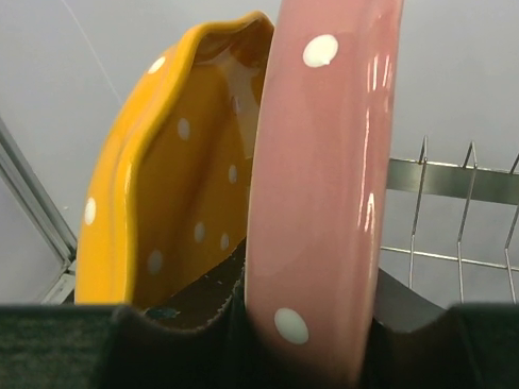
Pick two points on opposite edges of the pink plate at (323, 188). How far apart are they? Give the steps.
Real size: about 2.5 cm
Opposite edges: (256, 143), (388, 156)
Size in pixels = sqrt((388 - 256)^2 + (156 - 143)^2) = 133 px
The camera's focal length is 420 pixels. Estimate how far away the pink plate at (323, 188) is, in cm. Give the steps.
Depth = focal length * real size / size in pixels = 420 * 2.5 / 133 = 7.9 cm
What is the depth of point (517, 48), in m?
0.329
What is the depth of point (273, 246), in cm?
7.5
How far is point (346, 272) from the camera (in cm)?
7.1
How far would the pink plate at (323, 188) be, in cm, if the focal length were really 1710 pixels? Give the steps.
Depth = focal length * real size / size in pixels = 1710 * 2.5 / 133 = 32.1 cm
